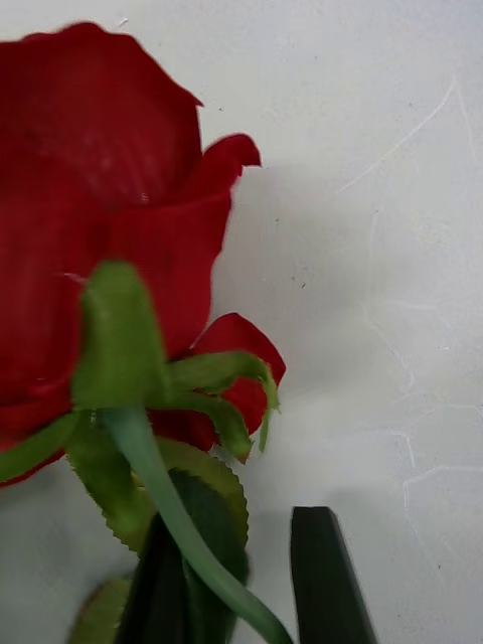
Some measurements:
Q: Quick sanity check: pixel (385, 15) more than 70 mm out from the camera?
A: yes
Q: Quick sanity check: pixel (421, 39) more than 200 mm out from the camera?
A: no
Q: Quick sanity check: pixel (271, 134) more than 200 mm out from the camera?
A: no
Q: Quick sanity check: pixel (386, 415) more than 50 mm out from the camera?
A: yes
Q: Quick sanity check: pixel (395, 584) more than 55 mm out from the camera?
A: yes
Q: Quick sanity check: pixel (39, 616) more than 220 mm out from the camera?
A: no
